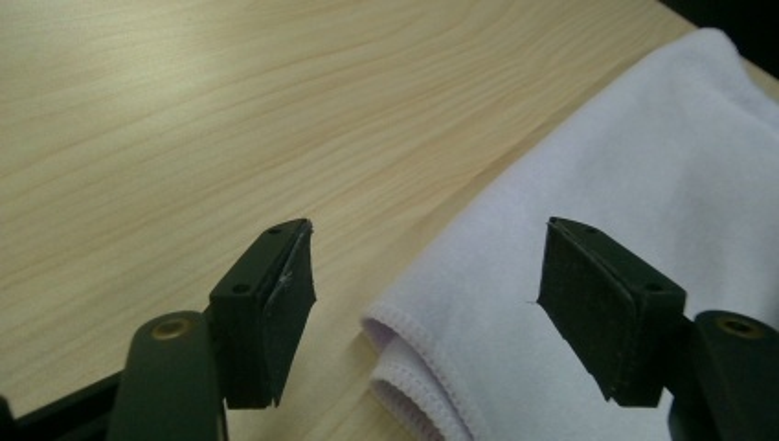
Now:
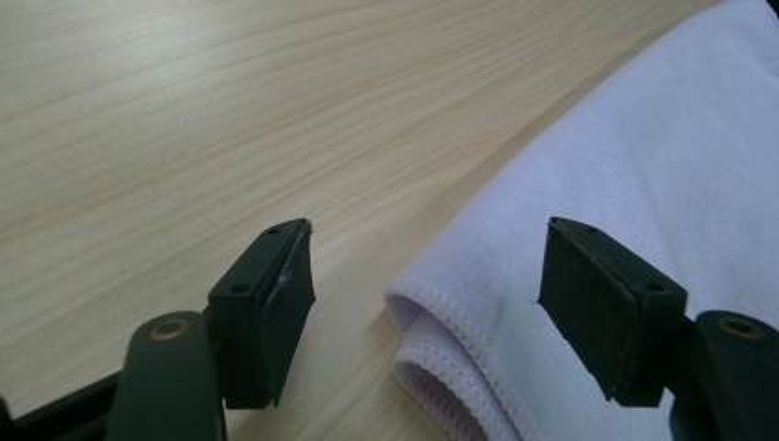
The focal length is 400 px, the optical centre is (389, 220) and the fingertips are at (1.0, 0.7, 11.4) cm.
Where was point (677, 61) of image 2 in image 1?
[641, 93]
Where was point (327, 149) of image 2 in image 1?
[314, 187]
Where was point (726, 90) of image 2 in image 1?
[691, 118]
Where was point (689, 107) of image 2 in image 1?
[656, 136]
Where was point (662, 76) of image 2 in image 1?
[627, 107]
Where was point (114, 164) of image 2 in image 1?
[118, 206]
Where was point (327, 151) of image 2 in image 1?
[314, 188]
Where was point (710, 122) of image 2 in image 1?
[675, 149]
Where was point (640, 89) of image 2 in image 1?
[608, 120]
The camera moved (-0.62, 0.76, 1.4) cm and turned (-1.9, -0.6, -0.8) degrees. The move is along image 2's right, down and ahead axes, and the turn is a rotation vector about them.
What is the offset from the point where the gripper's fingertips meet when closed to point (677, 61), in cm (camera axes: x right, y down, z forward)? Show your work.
Same point in image 1: (641, 93)
Lens distortion: small
With the camera's turn undone = (641, 93) rotated by (1.9, 0.6, 0.8) degrees = (652, 81)
Disparity in x = 652 - 677 = -25 px
Pixels from centre = 652 - 389 = 263 px
Depth = (focal length · move right - pixels from centre · move ahead) / disparity = (400 · (-0.62) - 263 · 1.4) / (-25) = (-248 - 368.2) / (-25) = -616.2 / (-25) = 24.6 cm
Right of the camera ≈ 17.9 cm
Down from the camera ≈ -9.9 cm
From the fingertips = (right, down, depth) - fingertips = (17.9, -9.9, 24.6) - (1.0, 0.7, 11.4) = (16.9, -10.6, 13.2) cm
Is that point where the fingertips would close? no
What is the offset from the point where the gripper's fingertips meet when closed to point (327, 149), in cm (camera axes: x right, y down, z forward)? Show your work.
Same point in image 1: (314, 187)
Lens distortion: small
With the camera's turn undone = (314, 187) rotated by (1.9, 0.6, 0.8) degrees = (319, 173)
Disparity in y = 173 - 149 = 24 px
Pixels from centre = 173 - 220 = -47 px
Depth = (focal length · move down - pixels from centre · move ahead) / disparity = (400 · 0.76 - (-47) · 1.4) / 24 = (304 - (-65.8)) / 24 = 369.8 / 24 = 15.4 cm
Right of the camera = (x - centre x) · depth / focal length = (327 - 389) · 15.4 / 400 = -2.4 cm
Down from the camera = (y - centre y) · depth / focal length = (149 - 220) · 15.4 / 400 = -2.7 cm
From the fingertips = (right, down, depth) - fingertips = (-2.4, -2.7, 15.4) - (1.0, 0.7, 11.4) = (-3.4, -3.4, 4.0) cm
Is that point where the fingertips would close? no
